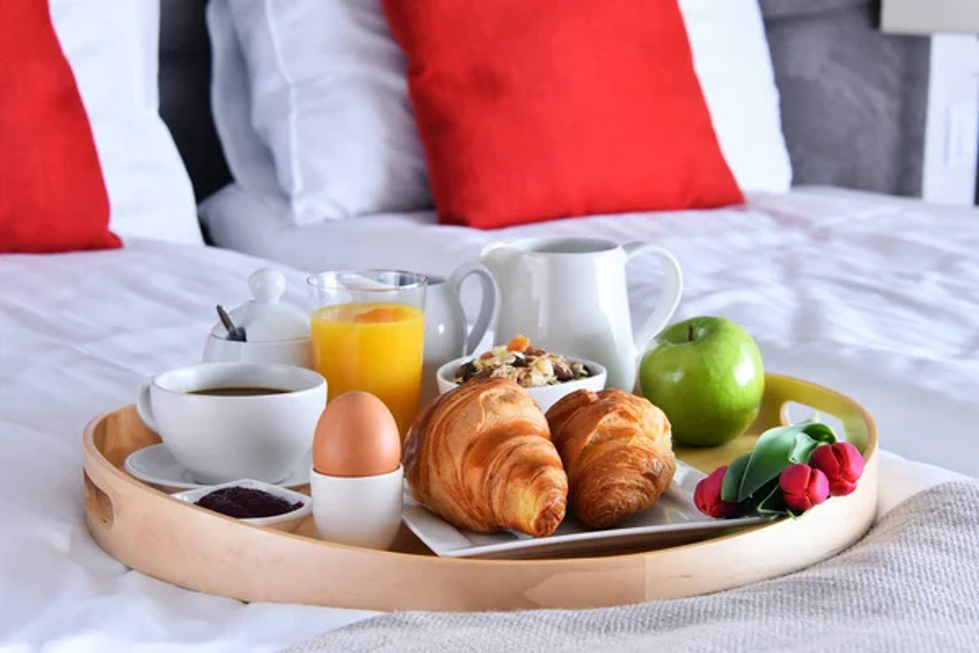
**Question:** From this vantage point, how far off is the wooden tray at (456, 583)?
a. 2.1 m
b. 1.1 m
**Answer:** b

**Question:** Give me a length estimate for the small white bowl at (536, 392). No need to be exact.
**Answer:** 0.1 m

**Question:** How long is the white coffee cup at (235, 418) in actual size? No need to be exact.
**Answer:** 0.1 m

